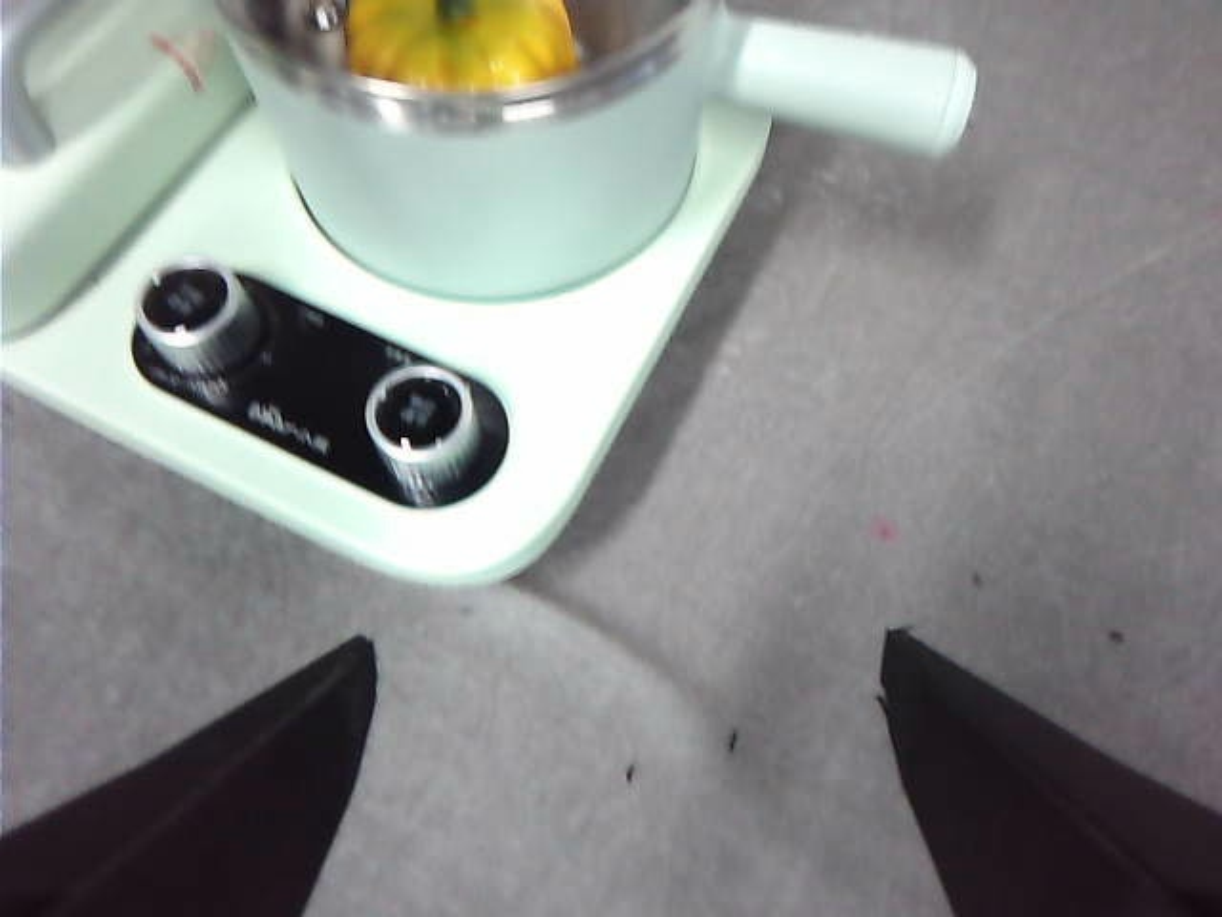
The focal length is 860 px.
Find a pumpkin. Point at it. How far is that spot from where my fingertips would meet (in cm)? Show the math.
Where the fingertips would meet: pixel (633, 662), depth: about 12.3 cm
Pumpkin: pixel (472, 46), depth: about 28.7 cm
Forward = object depth - fingertip depth = 28.7 - 12.3 = 16.4 cm
Right of the fingertips: about -5.2 cm
Down from the fingertips: about -16.5 cm
Straight-line distance = sqrt(forward^2 + right^2 + down^2) = sqrt(16.4^2 + (-5.2)^2 + (-16.5)^2) = 23.8 cm
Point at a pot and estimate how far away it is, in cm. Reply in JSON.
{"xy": [516, 191], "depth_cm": 25.5}
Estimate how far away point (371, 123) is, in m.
0.231
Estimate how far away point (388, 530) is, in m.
0.268
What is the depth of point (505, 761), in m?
0.295
